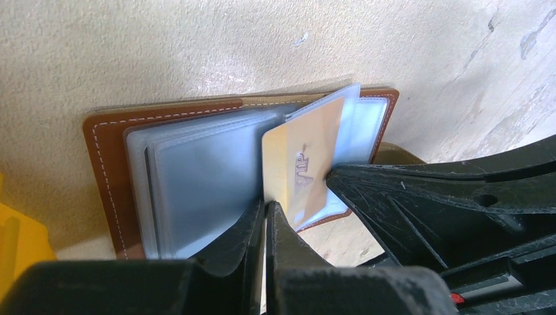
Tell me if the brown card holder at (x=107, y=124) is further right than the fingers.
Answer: No.
